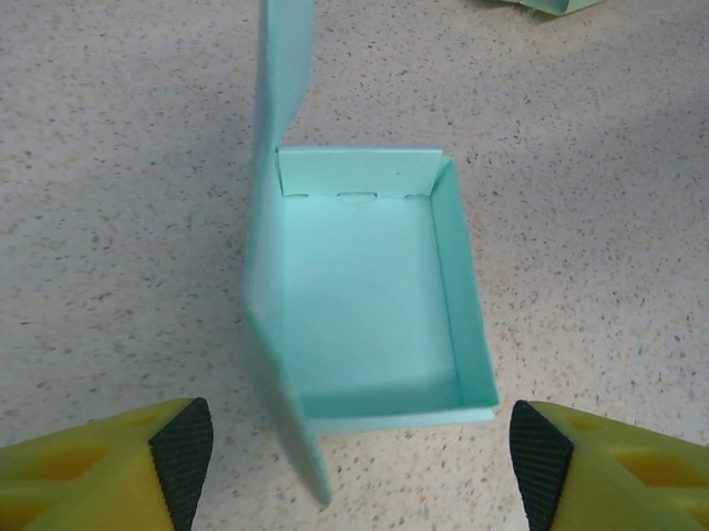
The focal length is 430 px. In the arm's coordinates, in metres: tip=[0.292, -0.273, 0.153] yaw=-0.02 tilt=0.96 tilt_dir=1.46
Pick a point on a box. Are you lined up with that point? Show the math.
Box: at (371, 321)
Spot straight below the gripper: (326, 461)
Offset right in the picture ≈ 0.022 m
Offset up in the picture ≈ 0.075 m
Picture right, in the arm's axes = (cos(yaw), sin(yaw)) = (cos(-0.02), sin(-0.02)) = (1.000, -0.020)
Picture up, in the arm's axes = (-sin(yaw), cos(yaw)) = (0.020, 1.000)
Move = offset right × picture right + offset up × picture up = 0.022 × (1.000, -0.020) + 0.075 × (0.020, 1.000) = (0.024, 0.075) m
Target = tip + move = (0.292, -0.273) + (0.024, 0.075) = (0.316, -0.198) m
Length of the move = √(0.024² + 0.075²) = 0.079 m
Lined up (within 0.02 m)? 0.079 ≥ 0.02, so no
